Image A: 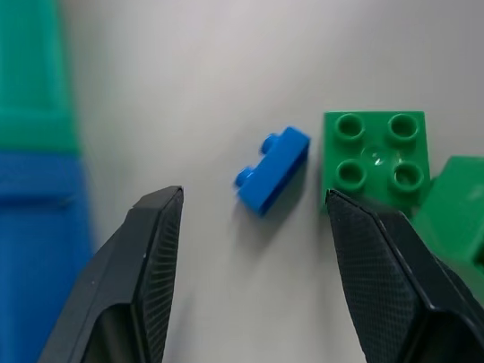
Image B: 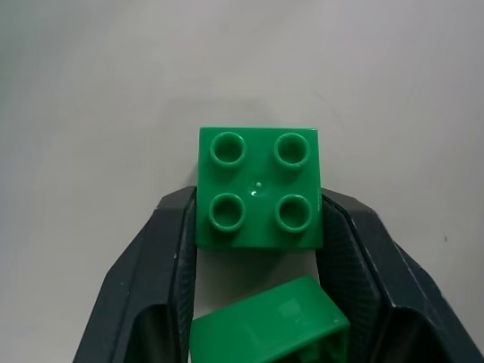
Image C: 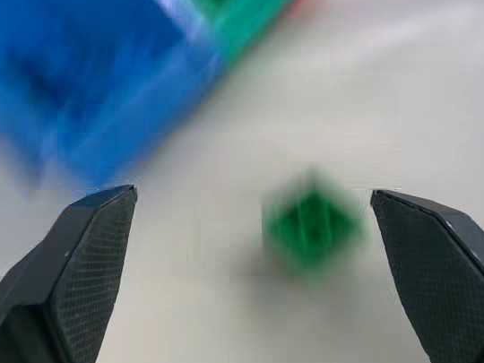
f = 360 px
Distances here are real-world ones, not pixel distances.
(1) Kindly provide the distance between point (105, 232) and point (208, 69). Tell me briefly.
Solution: Somewhere around 14.8 cm.
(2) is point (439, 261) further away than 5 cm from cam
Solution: yes
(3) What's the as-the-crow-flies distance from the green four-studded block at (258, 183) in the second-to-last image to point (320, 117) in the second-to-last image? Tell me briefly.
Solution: That's roughly 3.4 cm.
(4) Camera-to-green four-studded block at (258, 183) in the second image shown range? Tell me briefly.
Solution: It's roughly 9.1 cm from the lens.
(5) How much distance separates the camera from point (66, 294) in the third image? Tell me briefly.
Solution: Depth: 6.0 cm.
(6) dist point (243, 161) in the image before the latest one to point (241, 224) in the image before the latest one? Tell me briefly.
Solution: I'd say 1.7 cm.
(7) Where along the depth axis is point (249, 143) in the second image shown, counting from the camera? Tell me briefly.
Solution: Roughly 9.3 cm.
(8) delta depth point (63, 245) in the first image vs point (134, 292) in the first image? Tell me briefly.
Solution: The gap is 4.9 cm.
